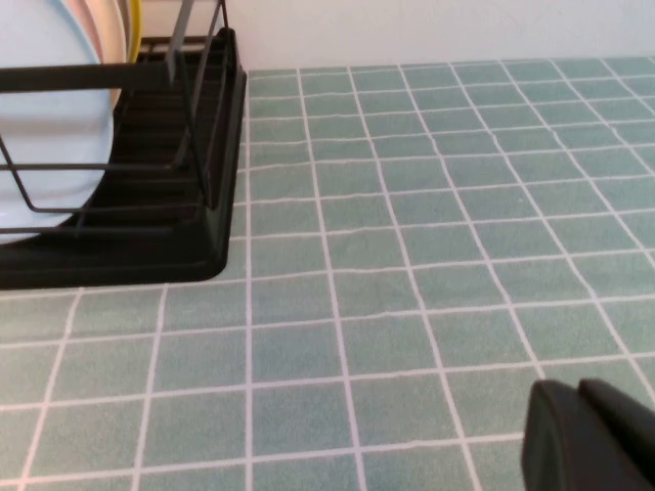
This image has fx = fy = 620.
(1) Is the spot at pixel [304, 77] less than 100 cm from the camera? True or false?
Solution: true
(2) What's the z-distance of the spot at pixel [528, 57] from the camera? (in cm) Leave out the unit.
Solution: 55.5
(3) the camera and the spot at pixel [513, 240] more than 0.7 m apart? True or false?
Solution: false
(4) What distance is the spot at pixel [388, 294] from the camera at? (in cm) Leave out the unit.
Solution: 33.8
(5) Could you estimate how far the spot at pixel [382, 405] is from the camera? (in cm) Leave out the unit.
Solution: 28.4
